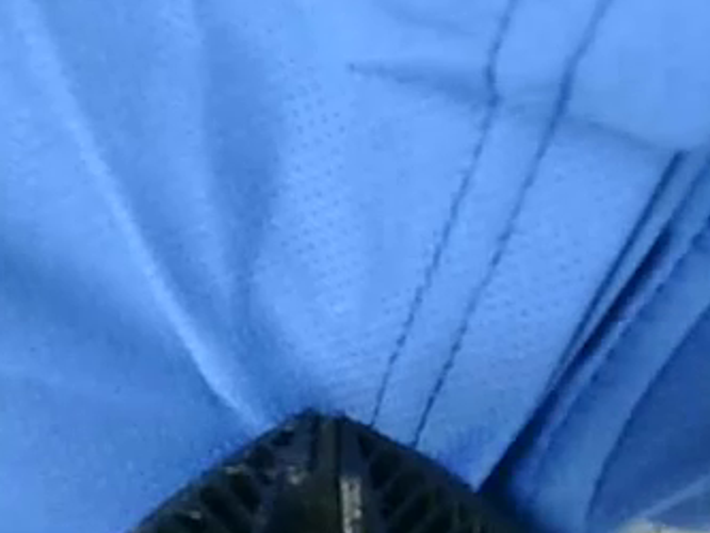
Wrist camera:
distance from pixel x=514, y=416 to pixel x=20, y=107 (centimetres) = 6.8
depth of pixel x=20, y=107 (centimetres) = 11.5
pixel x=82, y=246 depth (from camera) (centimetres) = 11.9
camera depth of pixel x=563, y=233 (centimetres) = 10.6
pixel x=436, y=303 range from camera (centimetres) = 11.2
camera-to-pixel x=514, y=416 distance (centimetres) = 11.3
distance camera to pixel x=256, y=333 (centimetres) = 11.9
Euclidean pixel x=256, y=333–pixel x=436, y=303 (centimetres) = 2.3
